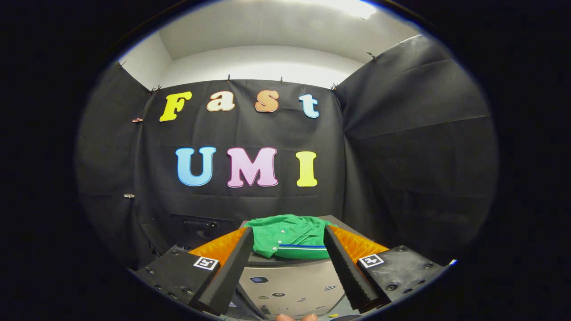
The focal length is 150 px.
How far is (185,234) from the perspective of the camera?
46.1 centimetres

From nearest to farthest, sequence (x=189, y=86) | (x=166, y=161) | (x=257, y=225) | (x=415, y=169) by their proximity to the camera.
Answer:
1. (x=257, y=225)
2. (x=415, y=169)
3. (x=166, y=161)
4. (x=189, y=86)

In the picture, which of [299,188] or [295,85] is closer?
[299,188]

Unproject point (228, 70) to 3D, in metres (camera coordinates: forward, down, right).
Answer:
(1.054, -1.108, -0.616)

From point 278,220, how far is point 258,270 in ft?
0.642

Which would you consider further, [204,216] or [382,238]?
[204,216]

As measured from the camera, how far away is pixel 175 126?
2.767ft

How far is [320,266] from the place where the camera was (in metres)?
0.262

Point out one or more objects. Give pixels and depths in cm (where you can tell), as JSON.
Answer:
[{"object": "washing machine", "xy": [286, 286]}, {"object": "folded green shirt", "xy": [287, 238], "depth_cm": 31.9}]

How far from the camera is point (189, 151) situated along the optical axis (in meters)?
0.862

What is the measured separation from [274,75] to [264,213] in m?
1.429

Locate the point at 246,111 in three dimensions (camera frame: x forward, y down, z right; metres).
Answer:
(1.038, -0.499, -0.335)

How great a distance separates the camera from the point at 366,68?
68.7 centimetres

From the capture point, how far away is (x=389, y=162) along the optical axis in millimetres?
665

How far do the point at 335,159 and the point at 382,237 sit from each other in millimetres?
749

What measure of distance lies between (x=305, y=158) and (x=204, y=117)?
87.5cm

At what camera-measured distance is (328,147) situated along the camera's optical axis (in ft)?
3.697

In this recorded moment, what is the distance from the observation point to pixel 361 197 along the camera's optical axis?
35.86 inches
